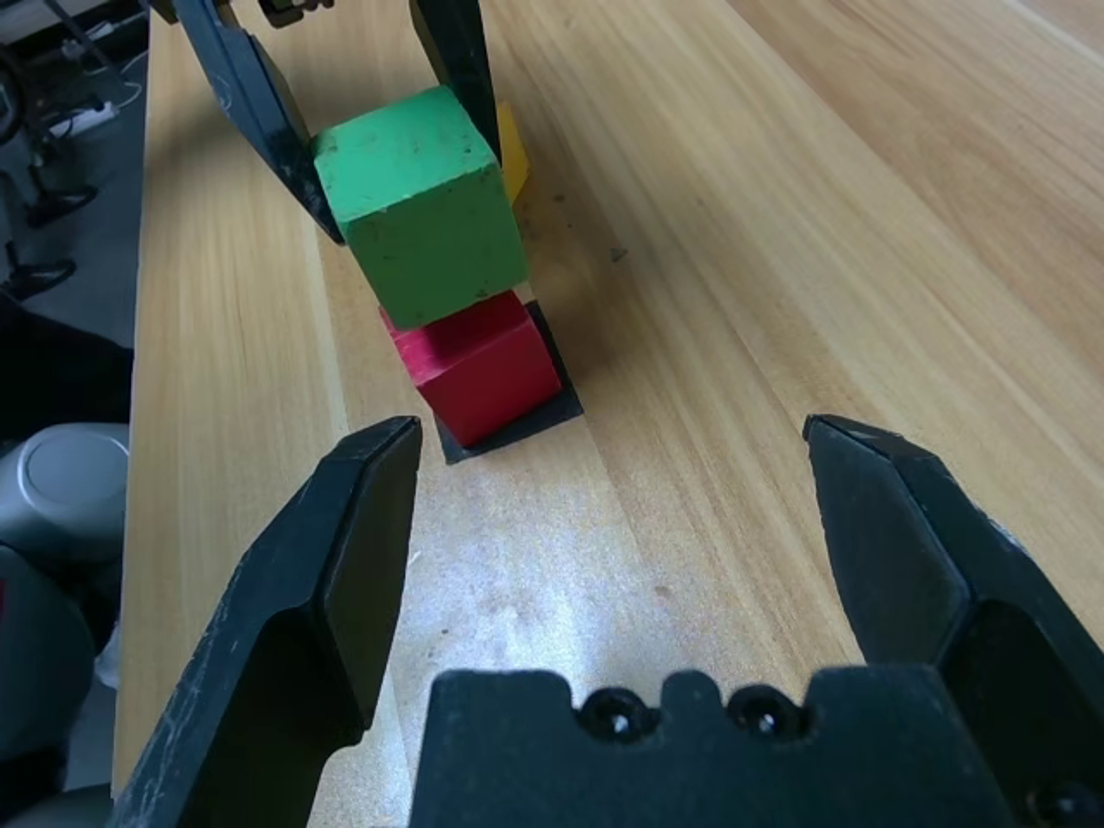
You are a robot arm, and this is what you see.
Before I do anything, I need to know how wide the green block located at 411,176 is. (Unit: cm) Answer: Close to 4.0 cm.
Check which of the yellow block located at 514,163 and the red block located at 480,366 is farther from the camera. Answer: That would be the yellow block.
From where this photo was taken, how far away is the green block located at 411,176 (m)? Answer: Looks like 0.164 m.
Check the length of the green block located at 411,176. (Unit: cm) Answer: around 5.7 cm
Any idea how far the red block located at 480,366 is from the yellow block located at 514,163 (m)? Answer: Around 0.117 m, point to point.
